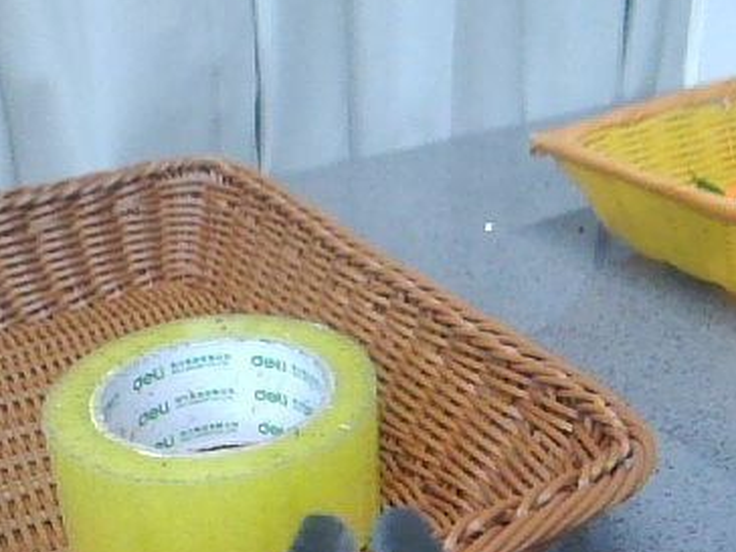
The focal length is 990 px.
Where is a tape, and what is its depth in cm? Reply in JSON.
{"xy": [199, 433], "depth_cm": 37.0}
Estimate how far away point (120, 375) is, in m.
0.346
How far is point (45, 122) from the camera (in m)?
0.631
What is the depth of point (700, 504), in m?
0.373
